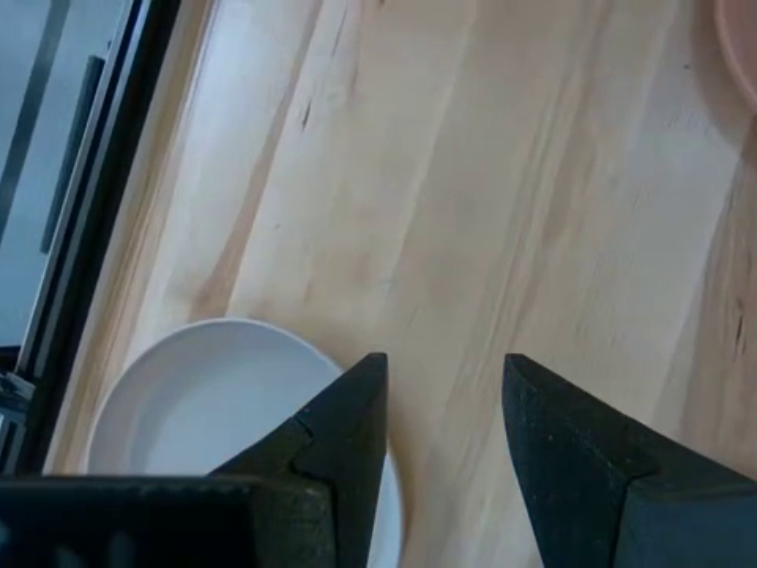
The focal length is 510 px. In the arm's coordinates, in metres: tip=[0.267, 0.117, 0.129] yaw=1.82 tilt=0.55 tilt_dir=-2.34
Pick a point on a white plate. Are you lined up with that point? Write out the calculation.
White plate: pixel (232, 373)
Where the gripper would land: (519, 359)
Offset right in the picture ≈ -0.157 m
Offset up in the picture ≈ -0.009 m
Picture right, in the arm's axes = (cos(yaw), sin(yaw)) = (cos(1.82), sin(1.82)) = (-0.247, 0.969)
Picture up, in the arm's axes = (-sin(yaw), cos(yaw)) = (-0.969, -0.247)
Move = offset right × picture right + offset up × picture up = -0.157 × (-0.247, 0.969) + (-0.009) × (-0.969, -0.247) = (0.048, -0.150) m
Goal = tip + move = (0.267, 0.117) + (0.048, -0.150) = (0.315, -0.033) m
Distance to move = √(0.048² + (-0.150)²) = 0.157 m
Lined up (within 0.02 m)? 0.157 ≥ 0.02, so no
